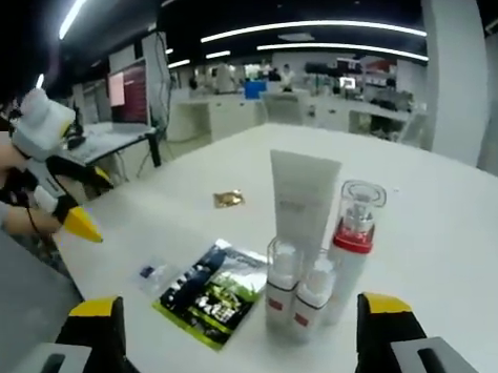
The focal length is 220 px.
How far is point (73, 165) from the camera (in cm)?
25.1
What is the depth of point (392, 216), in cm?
38.6
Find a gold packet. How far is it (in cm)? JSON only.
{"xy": [230, 199], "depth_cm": 49.8}
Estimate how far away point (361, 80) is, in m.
3.734
